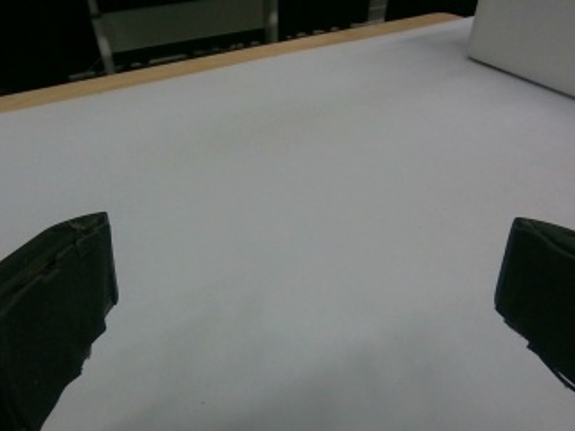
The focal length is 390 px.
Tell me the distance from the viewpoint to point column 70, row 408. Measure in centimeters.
~15.1 centimeters
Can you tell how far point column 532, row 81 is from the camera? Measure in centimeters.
~40.3 centimeters
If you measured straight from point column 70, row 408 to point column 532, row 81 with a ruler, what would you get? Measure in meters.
~0.469 meters
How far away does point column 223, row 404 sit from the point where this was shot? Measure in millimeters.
~154 millimeters
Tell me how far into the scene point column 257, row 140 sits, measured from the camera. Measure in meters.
~0.310 meters
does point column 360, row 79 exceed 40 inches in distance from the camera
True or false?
false
